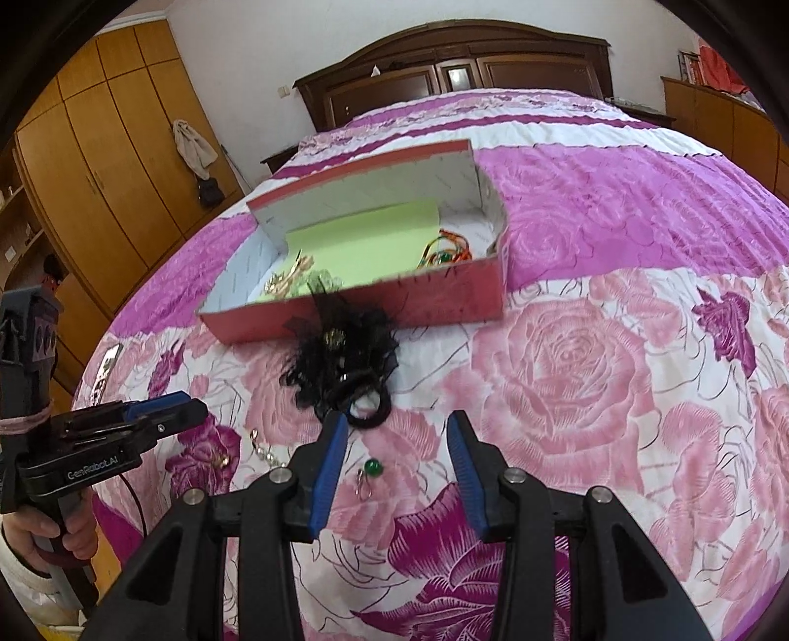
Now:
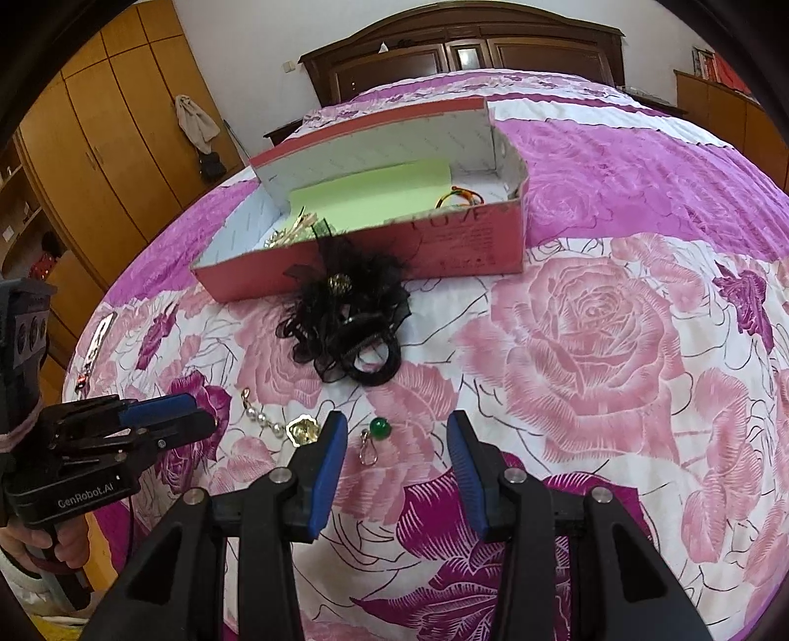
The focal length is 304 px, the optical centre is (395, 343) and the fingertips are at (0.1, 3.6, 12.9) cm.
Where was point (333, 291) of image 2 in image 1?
[329, 347]
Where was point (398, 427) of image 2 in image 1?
[389, 466]
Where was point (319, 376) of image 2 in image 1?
[319, 421]
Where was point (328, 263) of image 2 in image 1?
[324, 318]
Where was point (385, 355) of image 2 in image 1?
[377, 401]
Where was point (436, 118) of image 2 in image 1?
[423, 161]
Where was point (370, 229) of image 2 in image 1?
[361, 287]
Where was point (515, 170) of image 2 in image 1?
[498, 214]
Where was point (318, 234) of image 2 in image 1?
[314, 291]
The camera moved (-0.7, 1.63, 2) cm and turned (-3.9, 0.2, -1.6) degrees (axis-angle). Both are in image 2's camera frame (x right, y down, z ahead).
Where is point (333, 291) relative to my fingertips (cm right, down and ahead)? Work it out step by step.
Same point in image 1: (329, 347)
Lens distortion: small
Corrected for the turn = (329, 347) rotated by (3.9, -0.2, 1.6) degrees = (328, 324)
Disparity in y = 324 − 291 = 33 px
Pixels from centre = 324 − 343 = -19 px
Depth = (focal length × move down − pixels from centre × move ahead) ÷ disparity = (304 × 1.63 − (-19) × 2) ÷ 33 = (495.52 − (-38)) ÷ 33 = 533.52 ÷ 33 = 16.2 cm
Right of the camera = (x − centre x) × depth ÷ focal length = (333 − 395) × 16.2 ÷ 304 = -3.3 cm
Down from the camera = (y − centre y) × depth ÷ focal length = (291 − 343) × 16.2 ÷ 304 = -2.8 cm
Offset = (right, down, depth) − fingertips = (-3.3, -2.8, 16.2) − (0.1, 3.6, 12.9) = (-3.4, -6.4, 3.3) cm
Between the fingers? no
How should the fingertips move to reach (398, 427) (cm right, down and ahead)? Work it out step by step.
Same point in image 1: (389, 466)
Lens distortion: too large to triangulate
Depth ≈ 13.6 cm
Right of the camera ≈ 0.2 cm
Down from the camera ≈ 3.9 cm
Offset = (right, down, depth) − fingertips = (0.2, 3.9, 13.6) − (0.1, 3.6, 12.9) = (0.1, 0.3, 0.7) cm
Between the fingers? maybe
